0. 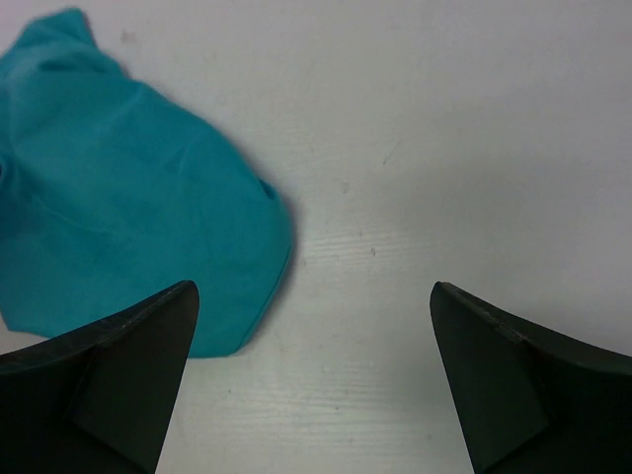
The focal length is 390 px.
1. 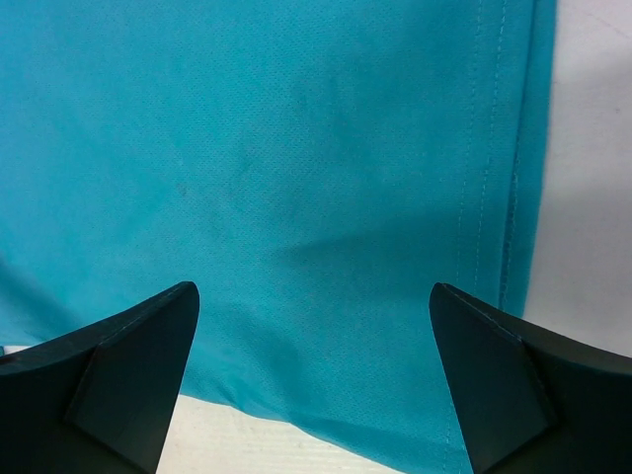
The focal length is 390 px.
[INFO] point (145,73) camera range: 18.6 centimetres
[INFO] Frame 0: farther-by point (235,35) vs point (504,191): 6.5 centimetres
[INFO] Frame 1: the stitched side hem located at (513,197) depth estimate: 14.5 centimetres
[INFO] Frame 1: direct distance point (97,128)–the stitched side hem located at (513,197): 20.5 centimetres
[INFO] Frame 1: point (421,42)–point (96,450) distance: 15.6 centimetres
